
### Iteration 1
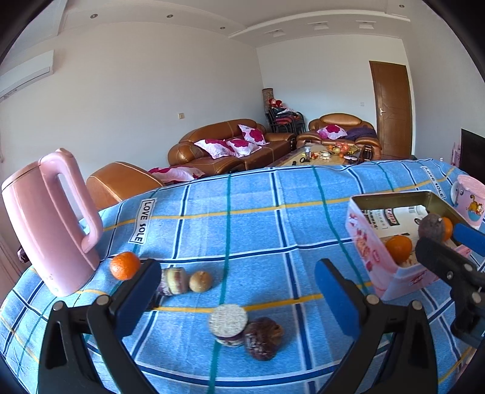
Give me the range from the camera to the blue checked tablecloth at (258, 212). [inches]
Around 11.5in.

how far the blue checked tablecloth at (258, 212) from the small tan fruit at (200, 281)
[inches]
About 5.7in.

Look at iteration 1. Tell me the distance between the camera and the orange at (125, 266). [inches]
It's about 8.2in away.

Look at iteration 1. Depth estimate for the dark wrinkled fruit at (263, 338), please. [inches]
The dark wrinkled fruit at (263, 338) sits about 4.4in away.


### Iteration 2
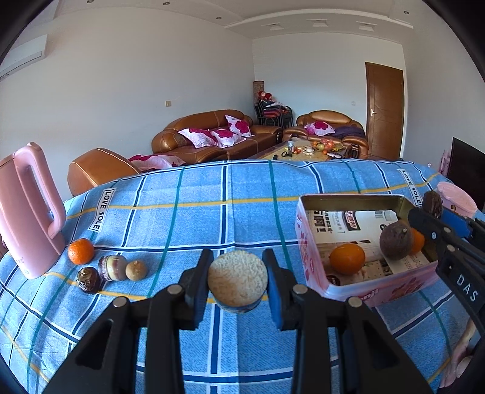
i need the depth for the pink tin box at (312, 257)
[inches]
6.4in, roughly.


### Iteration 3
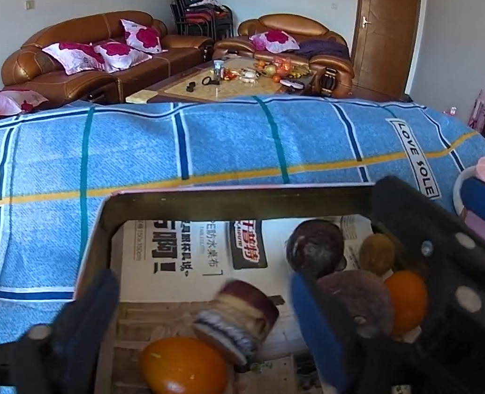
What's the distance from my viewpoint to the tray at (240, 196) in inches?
Roughly 7.1in from the viewpoint.

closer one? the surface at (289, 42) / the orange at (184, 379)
The orange at (184, 379) is closest.

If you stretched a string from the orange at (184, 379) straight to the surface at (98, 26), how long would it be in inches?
Roughly 116.1in in a straight line.

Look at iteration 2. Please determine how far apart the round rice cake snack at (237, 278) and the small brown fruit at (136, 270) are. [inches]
Estimated: 6.0in.

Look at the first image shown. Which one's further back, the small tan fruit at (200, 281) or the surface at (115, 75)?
The surface at (115, 75) lies farther out.

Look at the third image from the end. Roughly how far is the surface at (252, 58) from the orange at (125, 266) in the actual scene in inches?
Roughly 188.7in in a straight line.

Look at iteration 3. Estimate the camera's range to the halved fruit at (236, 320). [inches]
The camera is 4.4in from the halved fruit at (236, 320).

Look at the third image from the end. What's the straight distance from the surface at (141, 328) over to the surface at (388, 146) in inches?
roughly 181.0in

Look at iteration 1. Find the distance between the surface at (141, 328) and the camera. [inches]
I'd estimate 5.9in.

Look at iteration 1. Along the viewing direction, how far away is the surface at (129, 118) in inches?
Its depth is about 70.9in.

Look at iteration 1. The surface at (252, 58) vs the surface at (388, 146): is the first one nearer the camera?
no

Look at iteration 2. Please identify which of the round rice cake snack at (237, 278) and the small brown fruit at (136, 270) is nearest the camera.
The round rice cake snack, it seems.

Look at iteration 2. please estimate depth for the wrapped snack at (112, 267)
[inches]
Maybe 6.9in.

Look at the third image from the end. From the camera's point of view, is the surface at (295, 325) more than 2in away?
yes

